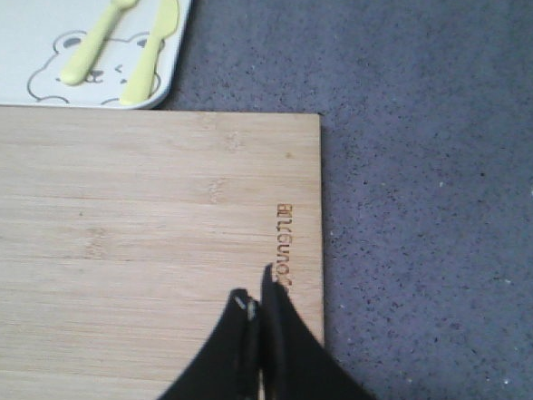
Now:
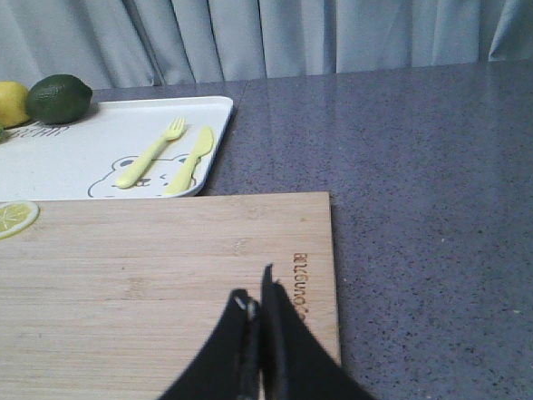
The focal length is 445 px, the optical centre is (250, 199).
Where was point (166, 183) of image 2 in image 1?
[123, 80]
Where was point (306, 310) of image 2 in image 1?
[290, 282]
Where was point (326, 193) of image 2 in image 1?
[317, 117]
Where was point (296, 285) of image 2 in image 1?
[280, 248]
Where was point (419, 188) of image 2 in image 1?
[422, 106]
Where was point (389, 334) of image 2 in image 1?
[374, 303]
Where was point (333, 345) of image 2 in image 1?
[318, 328]
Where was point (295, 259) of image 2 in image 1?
[279, 213]
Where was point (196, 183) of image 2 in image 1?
[160, 85]
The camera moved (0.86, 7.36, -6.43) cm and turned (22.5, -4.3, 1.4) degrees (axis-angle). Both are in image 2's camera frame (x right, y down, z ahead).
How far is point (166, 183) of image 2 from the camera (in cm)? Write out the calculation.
In image 1: (123, 80)
Lens distortion: small
With the camera's turn undone = (123, 80) rotated by (-22.5, 4.3, -1.4) degrees = (161, 261)
Shift in y = 261 - 183 = 78 px
Pixels from centre = 261 - 199 = 62 px
Depth = (focal length * move down - pixels from centre * move ahead) / shift = (445 * 7.36 - 62 * (-6.43)) / 78 = (3275.2 - (-398.66)) / 78 = 3673.86 / 78 = 47.1 cm
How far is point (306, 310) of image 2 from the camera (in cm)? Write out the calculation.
In image 1: (290, 282)
Lens distortion: small
With the camera's turn undone = (290, 282) rotated by (-22.5, 4.3, -1.4) degrees = (339, 489)
Shift in y = 489 - 310 = 179 px
Pixels from centre = 489 - 199 = 290 px
Depth = (focal length * move down - pixels from centre * move ahead) / shift = (445 * 7.36 - 290 * (-6.43)) / 179 = (3275.2 - (-1864.7)) / 179 = 5139.9 / 179 = 28.7 cm
